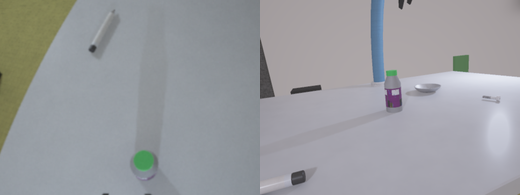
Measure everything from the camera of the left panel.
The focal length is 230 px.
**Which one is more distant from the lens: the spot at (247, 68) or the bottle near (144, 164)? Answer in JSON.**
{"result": "spot at (247, 68)"}

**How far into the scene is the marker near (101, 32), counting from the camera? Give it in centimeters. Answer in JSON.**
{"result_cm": 56.9}

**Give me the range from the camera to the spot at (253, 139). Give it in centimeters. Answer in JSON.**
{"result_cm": 44.1}

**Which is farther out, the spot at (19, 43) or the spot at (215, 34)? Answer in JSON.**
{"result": "spot at (19, 43)"}

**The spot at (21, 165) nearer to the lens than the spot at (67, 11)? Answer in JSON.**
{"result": true}

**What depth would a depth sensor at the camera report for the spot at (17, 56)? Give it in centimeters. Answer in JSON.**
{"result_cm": 161.0}

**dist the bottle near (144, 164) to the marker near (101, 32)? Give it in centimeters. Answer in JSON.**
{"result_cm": 36.6}

